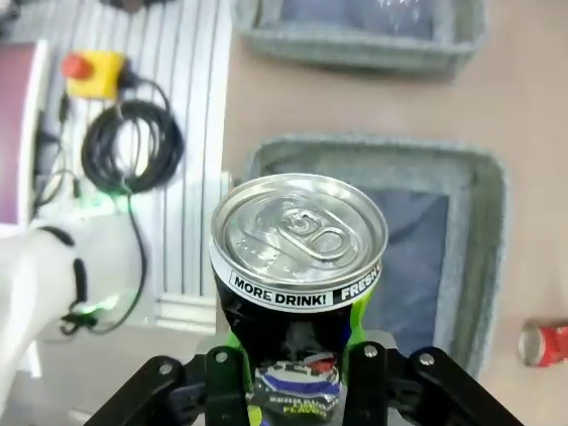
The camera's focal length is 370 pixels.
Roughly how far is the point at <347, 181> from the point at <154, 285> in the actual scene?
Best guess: 343 millimetres.
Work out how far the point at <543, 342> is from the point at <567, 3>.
Somewhere around 422 millimetres.
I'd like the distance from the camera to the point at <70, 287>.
Roughly 358 millimetres.
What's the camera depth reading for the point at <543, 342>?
About 314 millimetres from the camera.
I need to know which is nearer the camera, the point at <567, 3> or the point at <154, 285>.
Looks like the point at <567, 3>.
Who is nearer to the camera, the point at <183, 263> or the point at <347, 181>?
I'd say the point at <347, 181>.
